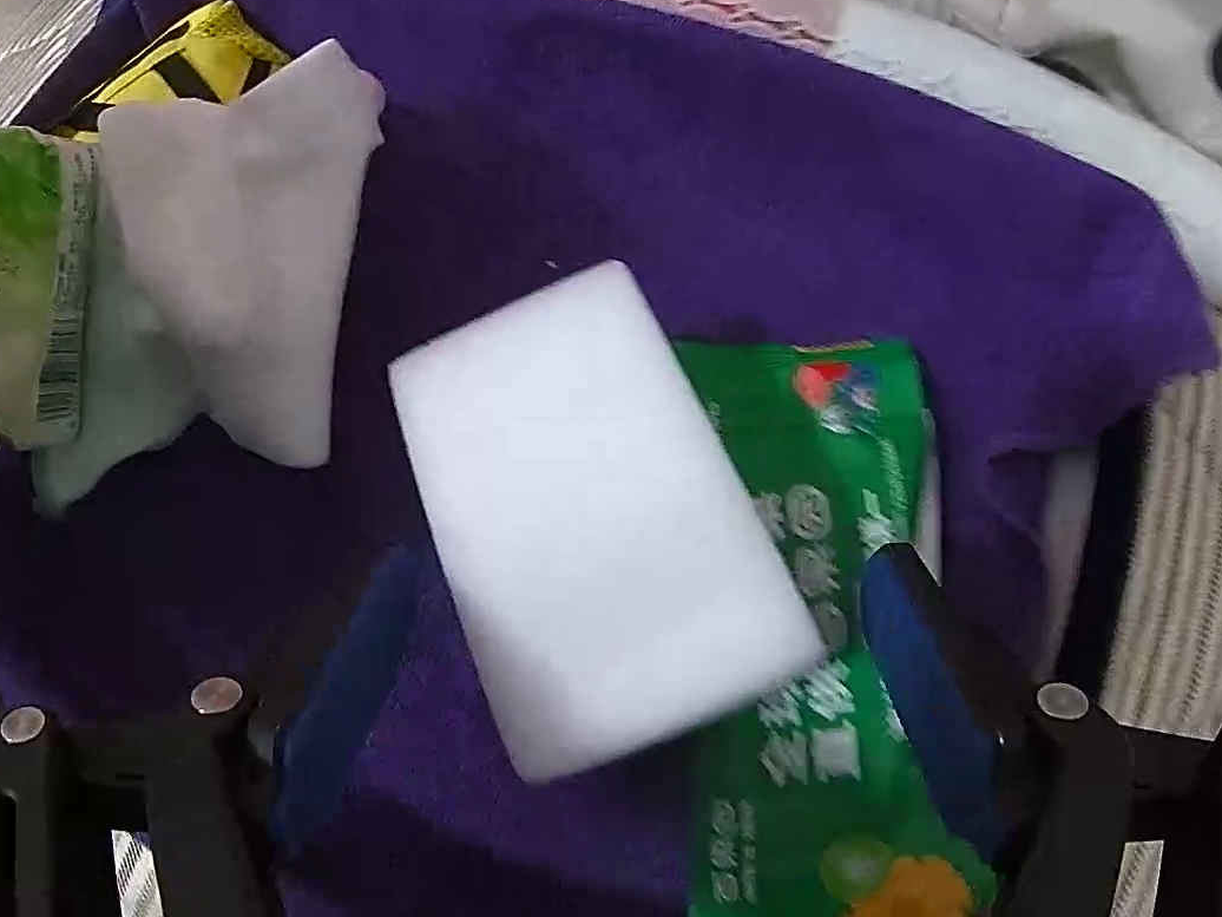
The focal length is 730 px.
Suppose the green snack packet at (818, 838) slid a tiny bit left within the picture. Would its on-screen distance from the white sock at (235, 204) grow?
No.

After swapping the positions of the white sock at (235, 204) and the white sponge block at (628, 603) in an editor, which side of the white sock at (235, 204) is the white sponge block at (628, 603) on, left or right?
Left.

Which direction, as seen by the camera, would carry the white sponge block at (628, 603) away from the green snack packet at (818, 838) rather than toward it: left or right?
Left.

Were the photo printed and hung upside down on a wall, which of the white sock at (235, 204) or the white sponge block at (628, 603) would be seen nearer the floor?
The white sock.

